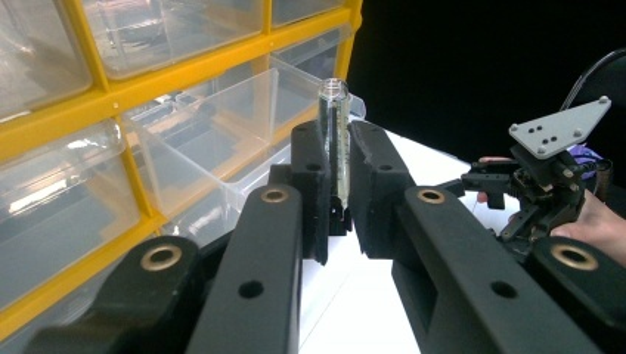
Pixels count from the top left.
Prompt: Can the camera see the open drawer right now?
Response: Yes.

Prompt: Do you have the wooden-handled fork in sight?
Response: No.

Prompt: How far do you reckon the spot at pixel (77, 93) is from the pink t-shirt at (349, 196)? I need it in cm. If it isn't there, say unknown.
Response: unknown

